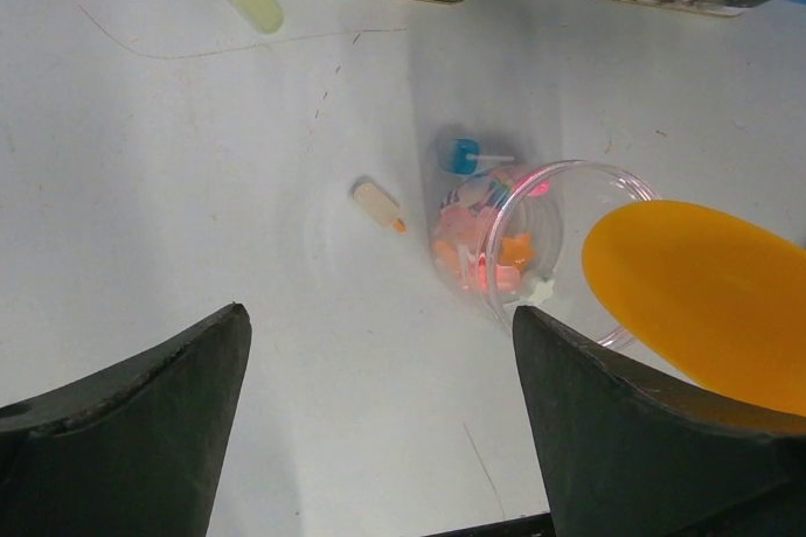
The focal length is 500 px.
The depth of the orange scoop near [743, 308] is 177mm.
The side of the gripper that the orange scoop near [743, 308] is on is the right.
